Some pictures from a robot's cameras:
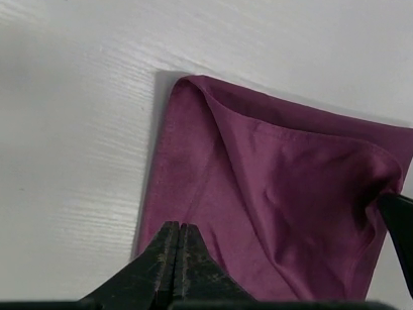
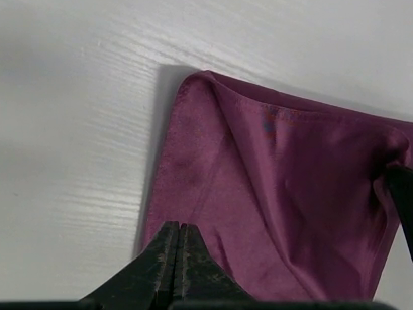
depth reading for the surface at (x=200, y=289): 81 mm
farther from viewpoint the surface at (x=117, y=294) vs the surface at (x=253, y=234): the surface at (x=253, y=234)
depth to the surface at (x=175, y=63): 232 mm
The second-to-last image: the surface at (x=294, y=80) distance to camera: 296 mm
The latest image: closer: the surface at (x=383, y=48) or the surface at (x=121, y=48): the surface at (x=121, y=48)
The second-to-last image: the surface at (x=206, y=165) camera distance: 273 mm
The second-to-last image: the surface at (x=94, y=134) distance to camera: 237 mm
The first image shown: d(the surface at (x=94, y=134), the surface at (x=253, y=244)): 155 mm
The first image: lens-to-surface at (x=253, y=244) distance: 314 mm
